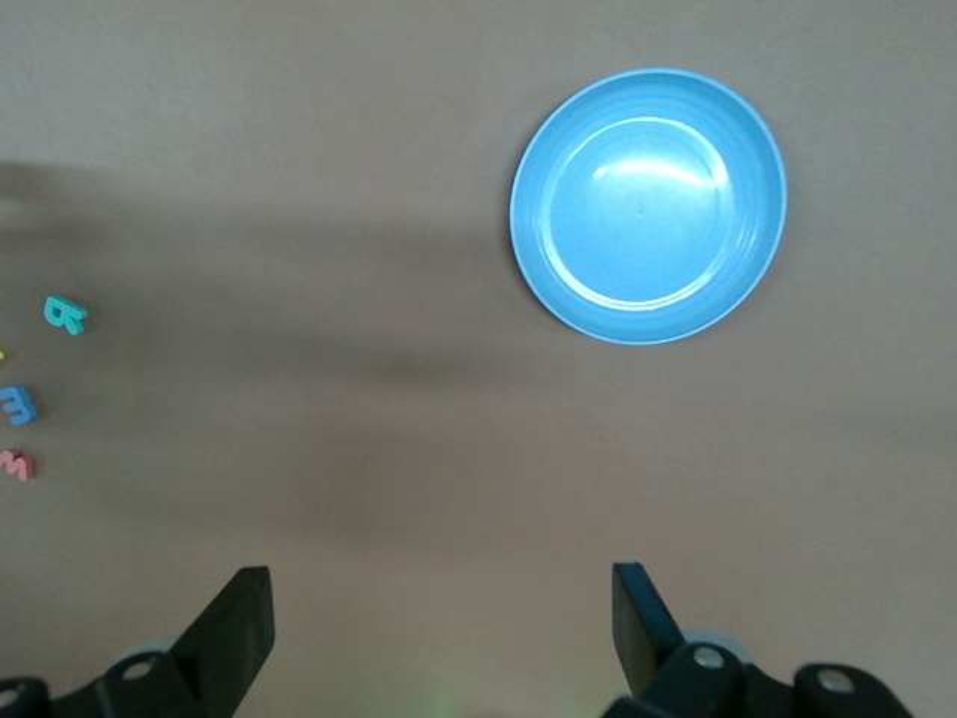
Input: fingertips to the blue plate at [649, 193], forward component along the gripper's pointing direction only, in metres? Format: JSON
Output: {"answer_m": 0.291}
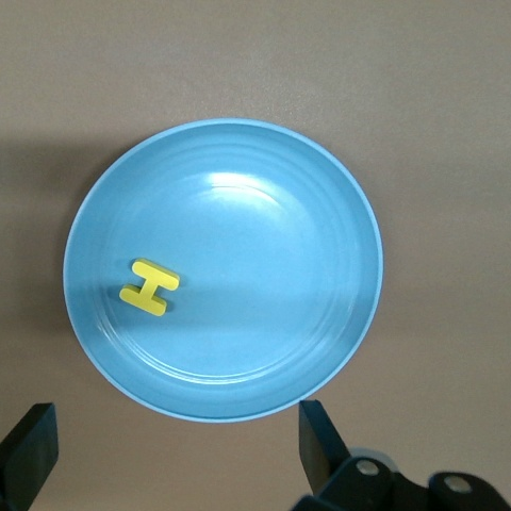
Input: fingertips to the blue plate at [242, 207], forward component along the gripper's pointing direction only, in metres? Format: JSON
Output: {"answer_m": 0.108}
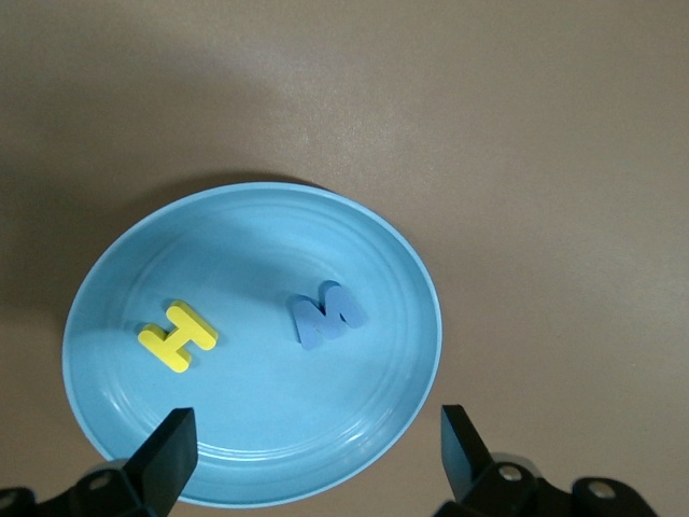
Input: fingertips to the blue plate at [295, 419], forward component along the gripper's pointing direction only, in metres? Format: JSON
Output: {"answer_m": 0.091}
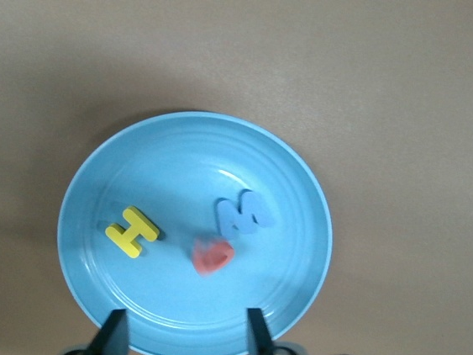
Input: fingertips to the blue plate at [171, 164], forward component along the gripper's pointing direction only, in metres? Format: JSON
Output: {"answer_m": 0.081}
